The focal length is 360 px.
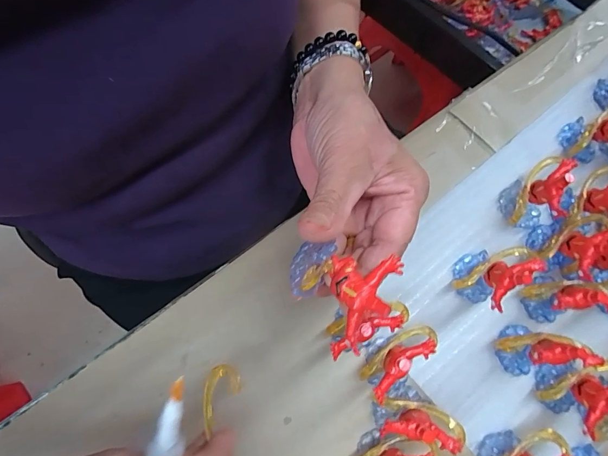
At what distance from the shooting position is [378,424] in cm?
24.4

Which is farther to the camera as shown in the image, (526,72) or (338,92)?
(526,72)

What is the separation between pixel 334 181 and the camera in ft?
0.617

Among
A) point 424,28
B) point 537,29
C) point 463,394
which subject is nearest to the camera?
point 463,394

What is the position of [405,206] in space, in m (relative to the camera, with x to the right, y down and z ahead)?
(0.056, -0.012, 0.198)

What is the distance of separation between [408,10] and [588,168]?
0.387 meters

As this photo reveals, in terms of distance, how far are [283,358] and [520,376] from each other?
0.166 m

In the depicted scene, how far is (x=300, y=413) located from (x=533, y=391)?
16.1cm

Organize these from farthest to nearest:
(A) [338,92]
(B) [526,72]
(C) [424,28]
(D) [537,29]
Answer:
(D) [537,29] → (C) [424,28] → (B) [526,72] → (A) [338,92]

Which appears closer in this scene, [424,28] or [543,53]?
[543,53]

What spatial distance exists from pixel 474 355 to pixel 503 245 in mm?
86

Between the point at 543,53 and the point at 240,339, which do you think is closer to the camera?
the point at 240,339

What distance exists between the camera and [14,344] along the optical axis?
942 mm

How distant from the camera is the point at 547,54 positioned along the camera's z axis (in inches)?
12.92

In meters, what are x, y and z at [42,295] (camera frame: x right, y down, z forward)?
(-0.738, 0.189, 1.011)

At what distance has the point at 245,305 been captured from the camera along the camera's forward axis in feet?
0.904

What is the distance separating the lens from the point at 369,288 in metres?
0.174

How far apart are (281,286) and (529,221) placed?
0.194 m

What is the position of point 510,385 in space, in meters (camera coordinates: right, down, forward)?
(0.143, 0.109, 0.249)

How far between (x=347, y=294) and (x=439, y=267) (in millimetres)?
130

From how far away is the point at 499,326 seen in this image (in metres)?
0.258

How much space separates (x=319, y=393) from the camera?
25.4 centimetres

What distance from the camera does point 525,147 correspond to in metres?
0.296
